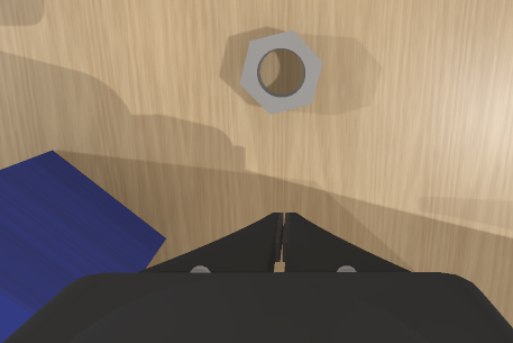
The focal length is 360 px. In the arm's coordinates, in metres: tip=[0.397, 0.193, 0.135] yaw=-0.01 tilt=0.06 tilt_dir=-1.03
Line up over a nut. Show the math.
Nut: pixel (253, 78)
Where the gripper would land: (285, 186)
Offset right in the image ≈ -0.014 m
Offset up in the image ≈ 0.055 m
Image right, in the arm's axes = (cos(yaw), sin(yaw)) = (cos(-0.01), sin(-0.01)) = (1.000, -0.010)
Image up, in the arm's axes = (-sin(yaw), cos(yaw)) = (0.010, 1.000)
Move = offset right * image right + offset up * image up = -0.014 * (1.000, -0.010) + 0.055 * (0.010, 1.000) = (-0.013, 0.055) m
New position = tip + move = (0.397, 0.193) + (-0.013, 0.055) = (0.384, 0.248) m
Distance to move = sqrt((-0.013)^2 + 0.055^2) = 0.057 m
Lined up to begin with (within 0.02 m)? 0.057 >= 0.02, so no
